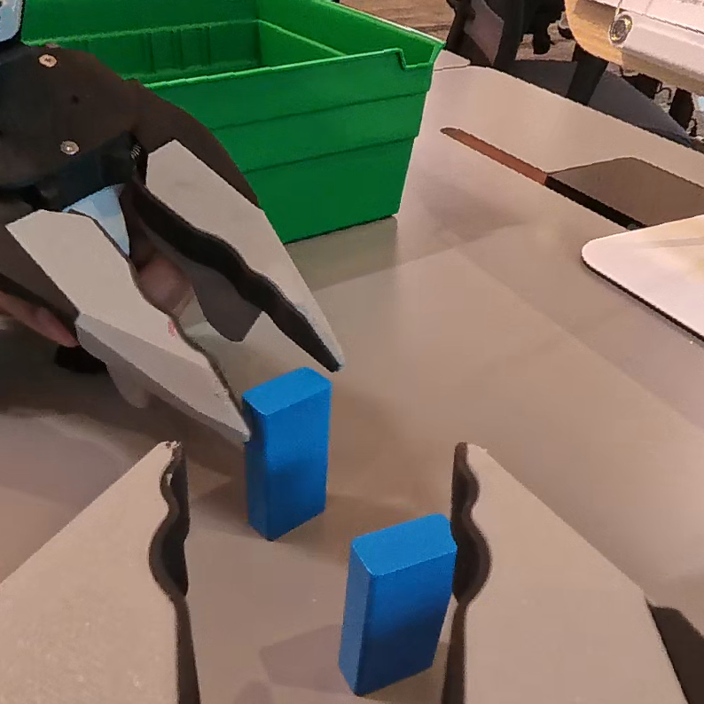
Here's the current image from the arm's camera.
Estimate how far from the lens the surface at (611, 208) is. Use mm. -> That's 565 millimetres.
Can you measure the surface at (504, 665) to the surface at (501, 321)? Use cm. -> Looks like 34.9 centimetres.
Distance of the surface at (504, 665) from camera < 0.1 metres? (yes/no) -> Yes
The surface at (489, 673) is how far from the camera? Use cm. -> That's 7.6 centimetres.
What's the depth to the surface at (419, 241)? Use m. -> About 0.496 metres from the camera.
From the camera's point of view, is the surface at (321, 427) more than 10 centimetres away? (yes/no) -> Yes
